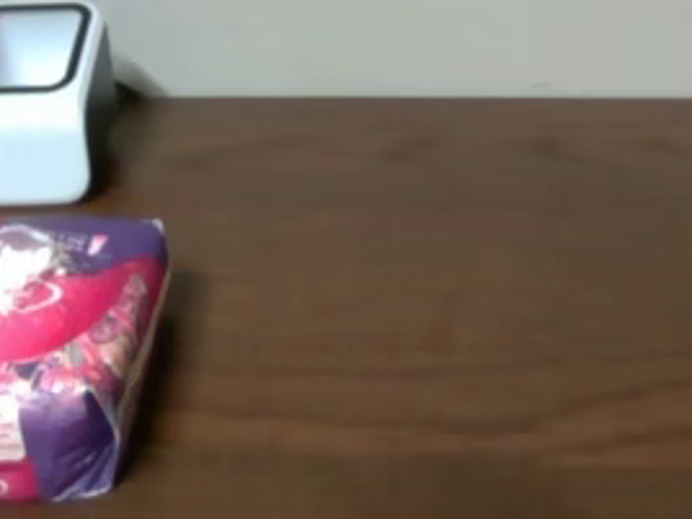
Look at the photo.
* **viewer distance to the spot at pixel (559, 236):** 44.1 cm
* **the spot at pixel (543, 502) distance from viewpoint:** 29.8 cm
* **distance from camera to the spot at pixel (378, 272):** 41.8 cm
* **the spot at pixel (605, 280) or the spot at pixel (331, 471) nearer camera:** the spot at pixel (331, 471)
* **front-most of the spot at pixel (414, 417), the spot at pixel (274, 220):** the spot at pixel (414, 417)
